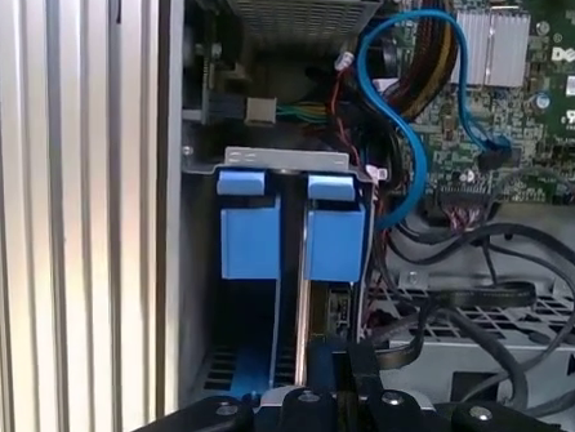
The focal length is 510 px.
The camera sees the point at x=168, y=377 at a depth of 7.4 inches.
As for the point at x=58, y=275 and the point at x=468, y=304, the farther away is the point at x=58, y=275.
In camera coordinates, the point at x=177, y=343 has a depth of 7.4 inches.
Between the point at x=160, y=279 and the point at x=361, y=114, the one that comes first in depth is the point at x=160, y=279.
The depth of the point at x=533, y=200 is 12.5 inches.
